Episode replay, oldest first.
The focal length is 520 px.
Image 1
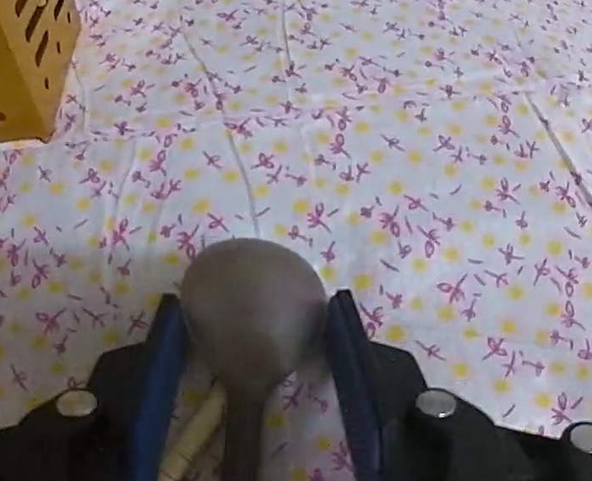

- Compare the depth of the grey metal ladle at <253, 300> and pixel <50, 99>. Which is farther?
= pixel <50, 99>
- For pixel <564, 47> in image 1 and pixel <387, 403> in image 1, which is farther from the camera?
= pixel <564, 47> in image 1
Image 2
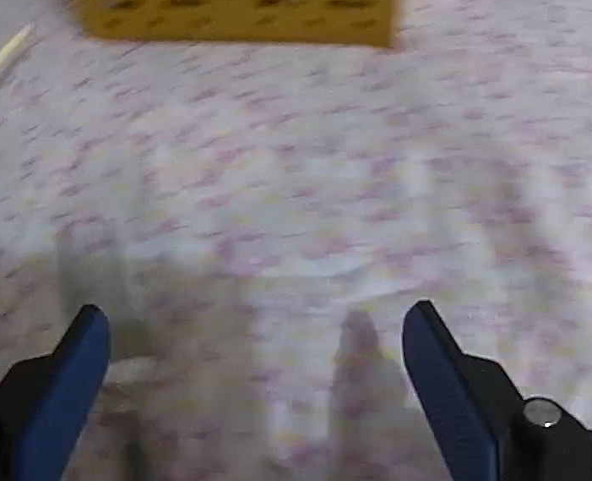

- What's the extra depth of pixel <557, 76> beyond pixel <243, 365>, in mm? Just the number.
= 67
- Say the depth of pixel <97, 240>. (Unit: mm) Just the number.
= 167
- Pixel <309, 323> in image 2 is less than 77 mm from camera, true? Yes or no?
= No.
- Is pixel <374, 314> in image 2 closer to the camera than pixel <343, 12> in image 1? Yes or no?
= Yes.
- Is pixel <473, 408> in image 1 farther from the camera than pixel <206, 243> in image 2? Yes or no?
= No.
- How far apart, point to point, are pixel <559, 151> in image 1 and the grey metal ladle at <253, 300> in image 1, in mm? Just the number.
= 111
